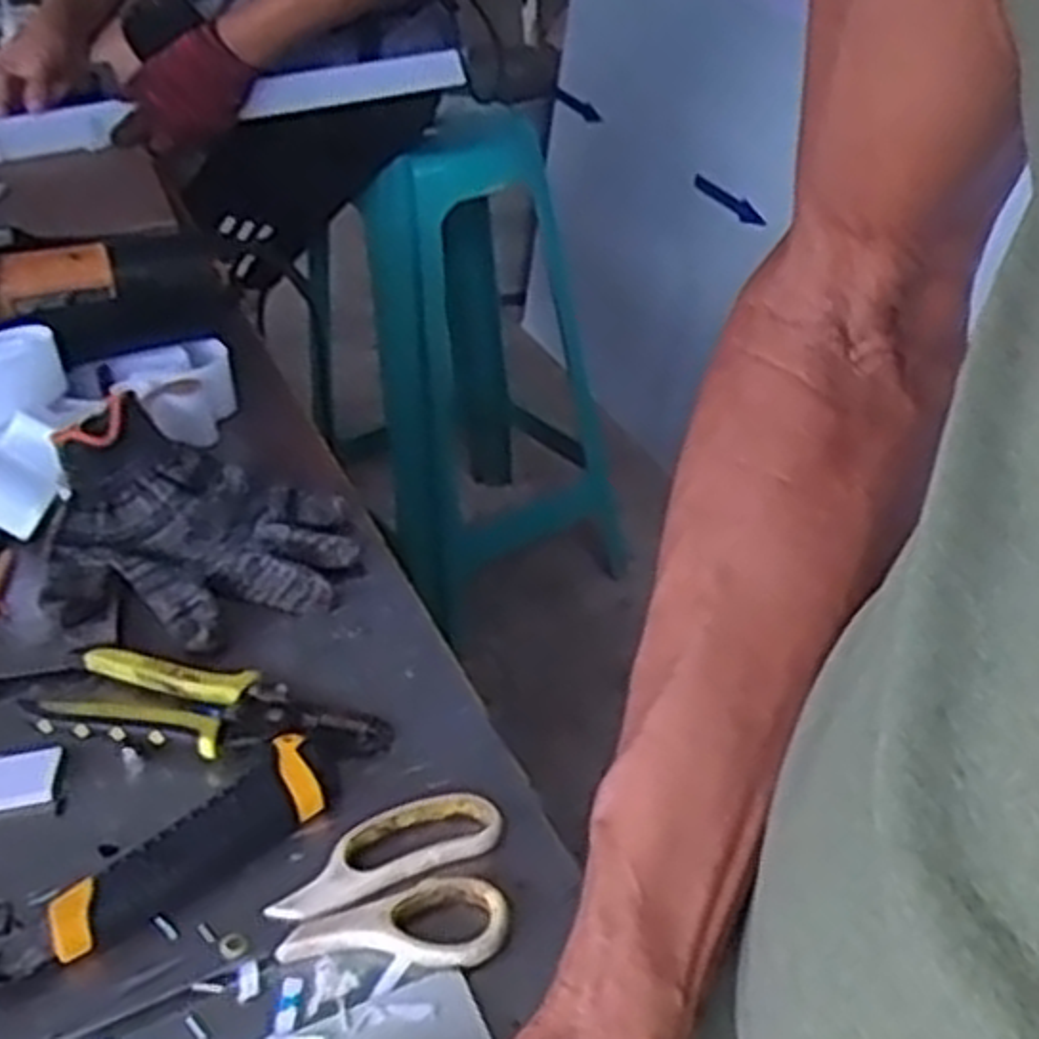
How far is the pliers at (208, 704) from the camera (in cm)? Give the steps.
Edge pixels: (32, 697), (377, 753)
Physical size parallel to the image plane ≈ 17.1 cm
Size in pixels = √((377 − 32)² + (753 − 697)²) = 350 px
Focal length ≈ 1270 px
Depth = focal length × physical size ÷ size in pixels = 1270 × 17.1 ÷ 350 = 62.0 cm
